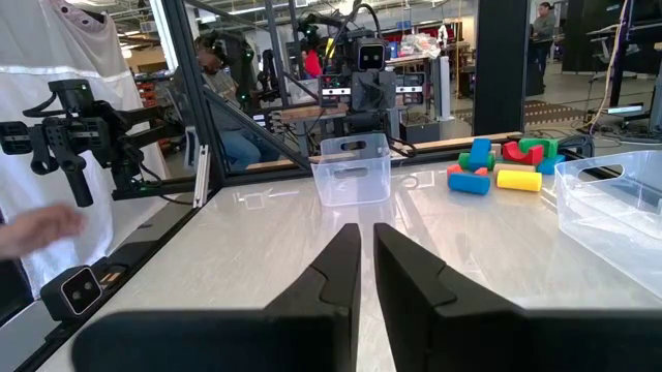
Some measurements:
Point column 456, row 208 appears at a camera distance of 529 millimeters.
The depth offset of point column 364, row 210 relative to point column 536, row 300 is 251 millimeters.
Out of point column 44, row 26 and point column 494, row 208, closest to the camera is point column 494, row 208.
